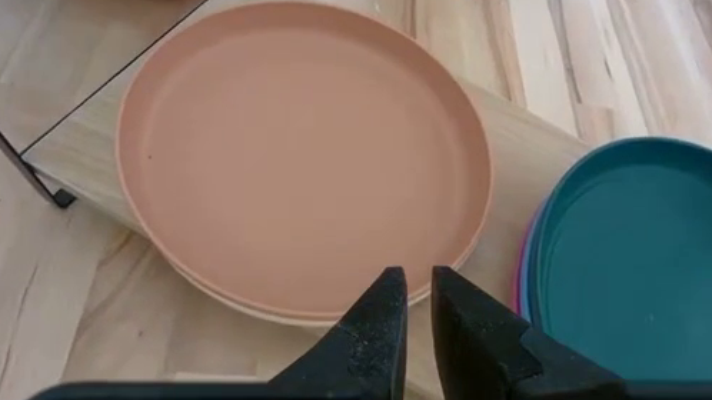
the depth at the spot at <452, 40>, in inches?
Answer: 15.5
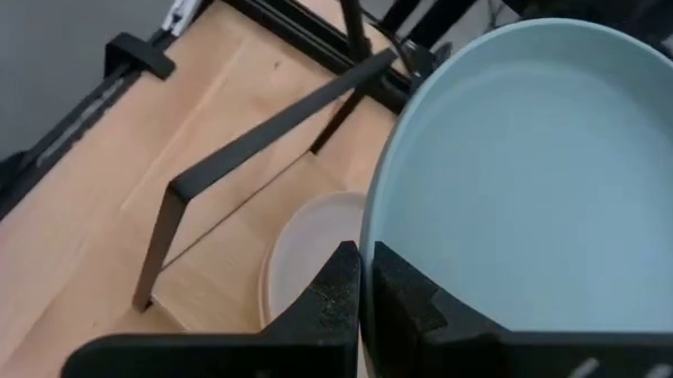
the depth at the spot at <119, 207>, in inches?
Answer: 11.3
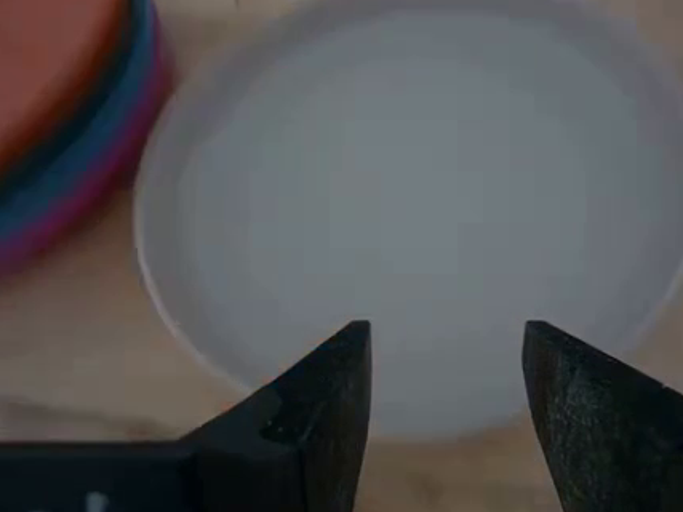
the depth at the spot at <109, 431>, in inches?
Answer: 7.5
